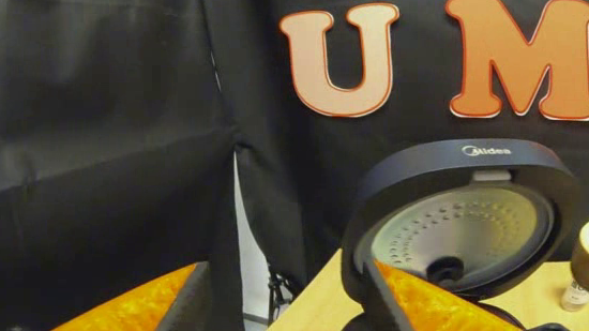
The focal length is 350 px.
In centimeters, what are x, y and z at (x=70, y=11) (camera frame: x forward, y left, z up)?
(55.9, 49.4, 37.1)

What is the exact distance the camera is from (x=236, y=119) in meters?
1.09

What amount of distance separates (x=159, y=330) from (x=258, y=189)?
1.07 meters

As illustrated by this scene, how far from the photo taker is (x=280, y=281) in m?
1.31

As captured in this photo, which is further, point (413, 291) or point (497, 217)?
point (497, 217)

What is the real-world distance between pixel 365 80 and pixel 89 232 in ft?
2.52

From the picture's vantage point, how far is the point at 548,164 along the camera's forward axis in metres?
0.20

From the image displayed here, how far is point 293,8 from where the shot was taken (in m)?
0.88

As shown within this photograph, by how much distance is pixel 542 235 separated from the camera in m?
0.26

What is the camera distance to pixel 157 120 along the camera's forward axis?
81.9 centimetres

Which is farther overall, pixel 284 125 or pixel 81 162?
pixel 284 125

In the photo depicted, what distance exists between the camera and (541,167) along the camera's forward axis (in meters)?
0.21

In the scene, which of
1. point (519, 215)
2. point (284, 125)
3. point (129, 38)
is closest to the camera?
point (519, 215)

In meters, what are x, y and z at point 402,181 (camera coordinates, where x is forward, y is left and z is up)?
(0.248, -0.081, -0.015)

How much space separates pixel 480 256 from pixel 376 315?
0.26m

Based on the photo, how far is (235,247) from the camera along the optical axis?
122.1cm

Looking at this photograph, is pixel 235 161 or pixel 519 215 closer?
pixel 519 215

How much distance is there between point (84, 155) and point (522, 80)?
3.110ft

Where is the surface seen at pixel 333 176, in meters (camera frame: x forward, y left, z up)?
(0.978, -0.112, -0.036)

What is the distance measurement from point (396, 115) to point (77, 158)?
0.73 m

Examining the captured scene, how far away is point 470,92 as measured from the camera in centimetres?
67.6

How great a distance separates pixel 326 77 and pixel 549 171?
0.75 metres

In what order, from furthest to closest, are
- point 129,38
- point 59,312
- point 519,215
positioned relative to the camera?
point 129,38
point 59,312
point 519,215
